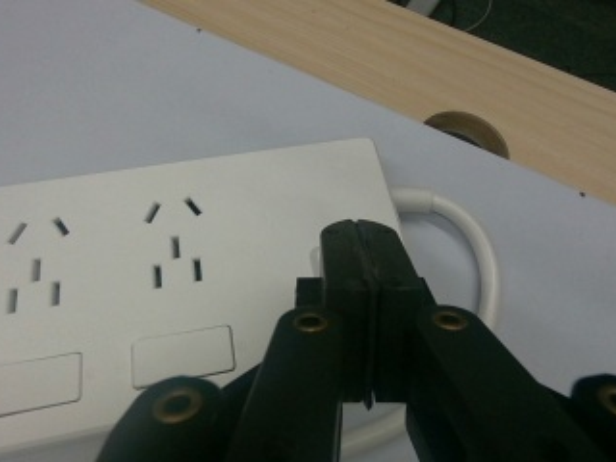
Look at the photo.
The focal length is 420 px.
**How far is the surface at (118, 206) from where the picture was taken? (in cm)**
14.7cm

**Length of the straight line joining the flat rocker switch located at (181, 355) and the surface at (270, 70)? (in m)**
0.145m

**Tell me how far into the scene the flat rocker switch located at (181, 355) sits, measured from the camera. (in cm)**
12.6cm

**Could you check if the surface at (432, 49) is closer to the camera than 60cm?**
Yes

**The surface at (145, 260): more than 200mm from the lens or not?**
No

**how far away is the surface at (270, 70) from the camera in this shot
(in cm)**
20.9cm

